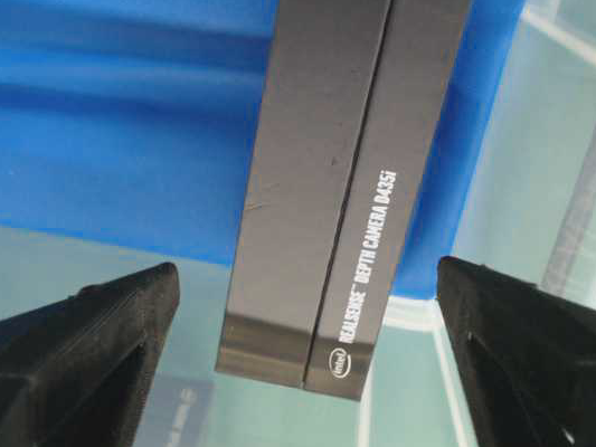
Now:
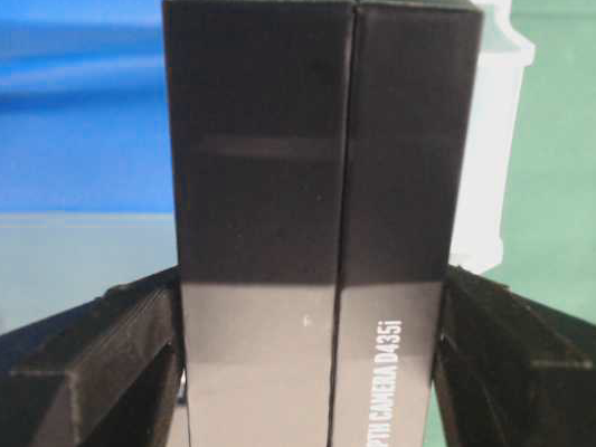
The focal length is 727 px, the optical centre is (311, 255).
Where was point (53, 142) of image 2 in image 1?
[62, 144]
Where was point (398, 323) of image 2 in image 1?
moved
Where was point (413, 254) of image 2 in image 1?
moved
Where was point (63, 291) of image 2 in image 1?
hidden
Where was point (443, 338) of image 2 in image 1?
on the gripper
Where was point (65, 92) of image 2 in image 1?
[86, 86]
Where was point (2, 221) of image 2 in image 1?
out of view
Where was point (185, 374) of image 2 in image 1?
moved
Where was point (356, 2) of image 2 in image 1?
out of view
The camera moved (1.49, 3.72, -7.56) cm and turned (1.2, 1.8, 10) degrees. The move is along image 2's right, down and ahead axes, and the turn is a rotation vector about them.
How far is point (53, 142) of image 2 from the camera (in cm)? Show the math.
Match in image 1: (62, 144)
Lens distortion: small
Corrected for the turn = (62, 144) rotated by (-1.2, -1.8, -10) degrees = (23, 206)
Parallax in y = 206 - 142 = 64 px
Pixels from centre = 206 - 255 = -49 px
Depth = (focal length * move down - pixels from centre * move ahead) / parallax = (727 * 3.72 - (-49) * (-7.56)) / 64 = (2704.44 - 370.44) / 64 = 2334 / 64 = 36.5 cm
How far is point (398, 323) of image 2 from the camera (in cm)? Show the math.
Match in image 1: it moved, so can't triangulate
Depth ≈ 13.5 cm
